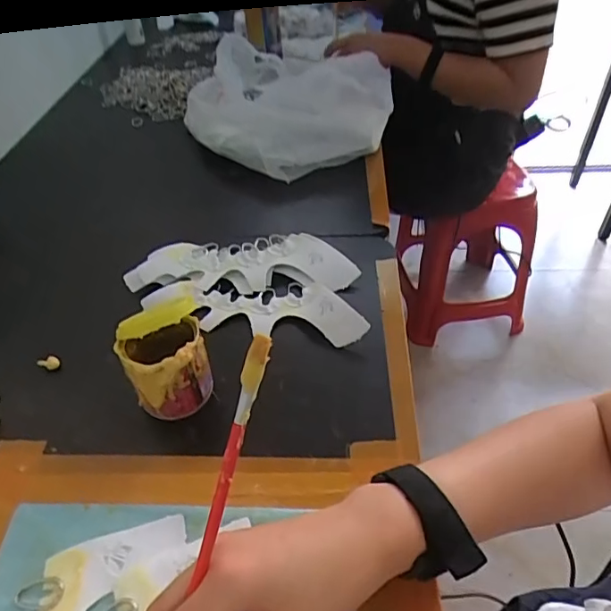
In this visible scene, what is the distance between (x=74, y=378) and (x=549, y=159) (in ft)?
6.619

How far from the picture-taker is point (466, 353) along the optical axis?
153.2cm

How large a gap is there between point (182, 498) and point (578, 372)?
4.544ft

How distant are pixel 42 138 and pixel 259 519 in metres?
0.645

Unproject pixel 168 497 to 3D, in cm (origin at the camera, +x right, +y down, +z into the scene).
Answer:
(-10.4, 14.6, 39.7)

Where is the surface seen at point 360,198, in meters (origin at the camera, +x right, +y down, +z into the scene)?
(0.075, -0.145, 0.711)

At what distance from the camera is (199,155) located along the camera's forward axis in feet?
2.539

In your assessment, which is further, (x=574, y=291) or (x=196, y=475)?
(x=574, y=291)

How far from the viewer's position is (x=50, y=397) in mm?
473

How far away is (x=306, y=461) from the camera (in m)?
0.415

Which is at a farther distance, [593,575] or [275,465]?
[593,575]

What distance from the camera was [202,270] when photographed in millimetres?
573

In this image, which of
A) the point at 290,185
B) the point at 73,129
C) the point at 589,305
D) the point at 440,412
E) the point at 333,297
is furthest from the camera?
the point at 589,305

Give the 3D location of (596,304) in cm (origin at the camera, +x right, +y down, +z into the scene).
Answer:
(87.5, -0.4, 157.1)

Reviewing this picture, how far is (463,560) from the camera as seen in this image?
11.15 inches

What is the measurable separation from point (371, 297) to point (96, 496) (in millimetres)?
310

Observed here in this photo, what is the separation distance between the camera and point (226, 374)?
474mm

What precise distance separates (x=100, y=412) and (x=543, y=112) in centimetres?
126.0

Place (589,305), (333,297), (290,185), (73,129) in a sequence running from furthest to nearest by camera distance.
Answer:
1. (589,305)
2. (73,129)
3. (290,185)
4. (333,297)

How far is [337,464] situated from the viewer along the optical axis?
41.2cm

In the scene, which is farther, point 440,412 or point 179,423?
point 440,412

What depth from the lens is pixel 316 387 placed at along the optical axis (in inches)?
18.21

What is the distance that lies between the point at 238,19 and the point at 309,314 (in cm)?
83.1
